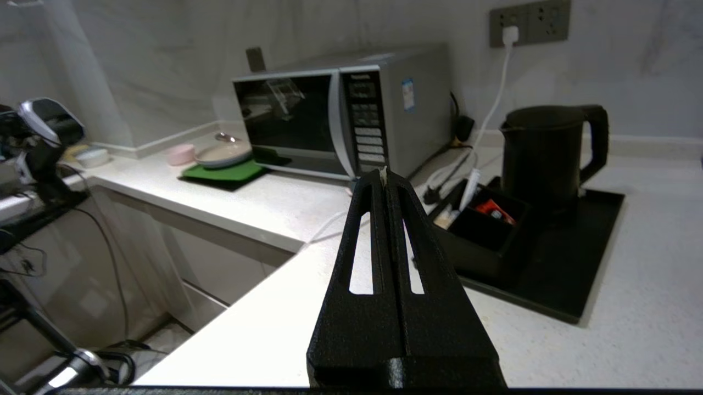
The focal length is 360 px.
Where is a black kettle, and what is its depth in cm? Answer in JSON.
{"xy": [542, 177], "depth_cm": 58.9}
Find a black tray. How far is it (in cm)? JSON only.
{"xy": [550, 289], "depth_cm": 48.9}
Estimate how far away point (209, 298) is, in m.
1.260
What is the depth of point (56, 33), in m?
1.363
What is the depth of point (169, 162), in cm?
128.1
